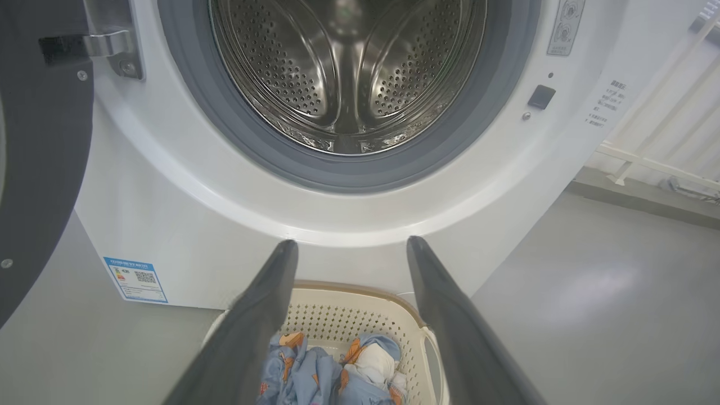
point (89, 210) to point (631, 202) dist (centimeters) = 205.5
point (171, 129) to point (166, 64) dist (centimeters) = 6.3
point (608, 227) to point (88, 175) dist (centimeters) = 164.6
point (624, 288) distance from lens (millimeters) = 873
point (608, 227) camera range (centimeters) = 117.6
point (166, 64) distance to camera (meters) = 0.245
